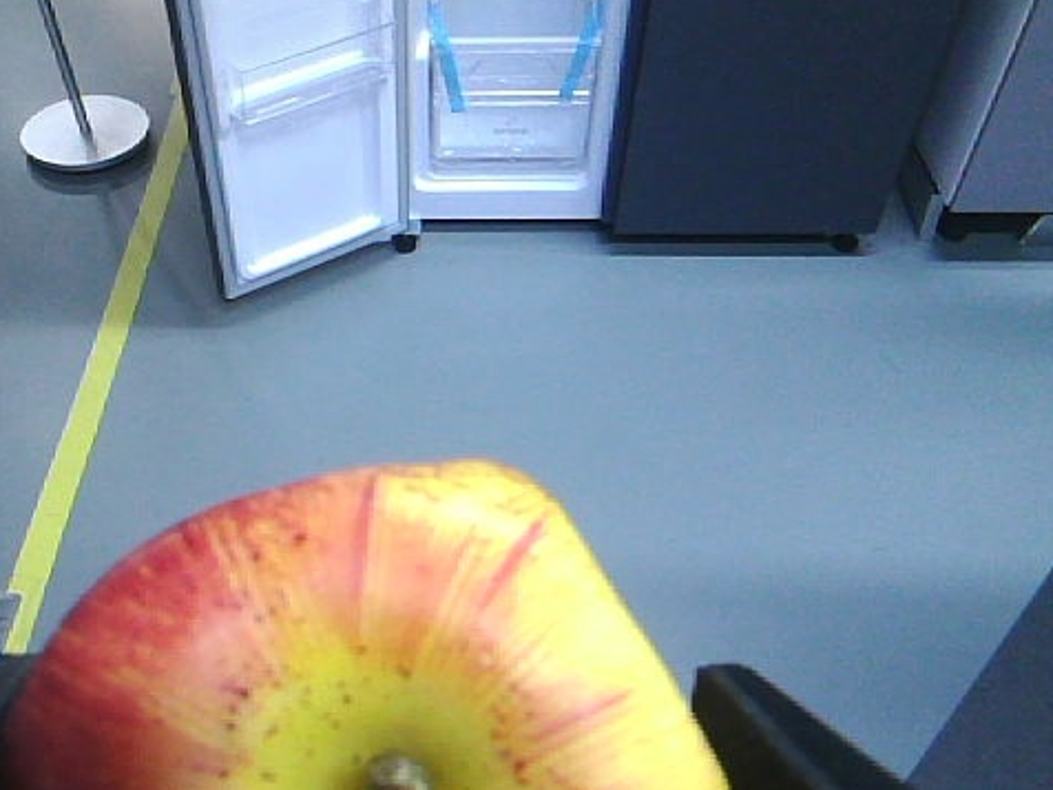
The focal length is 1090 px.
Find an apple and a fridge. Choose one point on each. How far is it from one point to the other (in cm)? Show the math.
Apple: pixel (359, 764), depth ~ 10.2 cm
Fridge: pixel (368, 102), depth ~ 179.3 cm
Difference in the image plane ~ 62.7 cm
Depth difference = 179.3 - 10.2 = 169.1 cm
Distance = sqrt(difference in the image plane**2 + depth difference**2) = sqrt(62.7**2 + 169.1**2) = 180.3 cm
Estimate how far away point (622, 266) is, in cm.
200.2
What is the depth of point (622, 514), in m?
1.609
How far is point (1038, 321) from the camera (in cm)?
184.6
